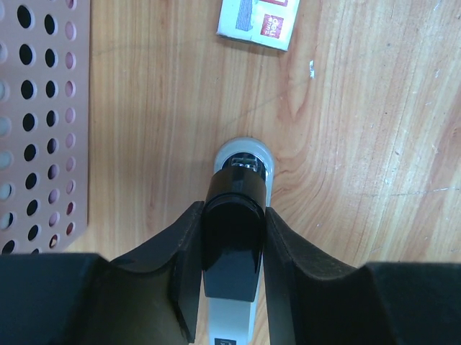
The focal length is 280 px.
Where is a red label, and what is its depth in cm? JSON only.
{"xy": [272, 23], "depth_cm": 14.2}
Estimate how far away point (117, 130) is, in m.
0.184
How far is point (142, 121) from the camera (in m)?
0.180
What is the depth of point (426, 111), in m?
0.156
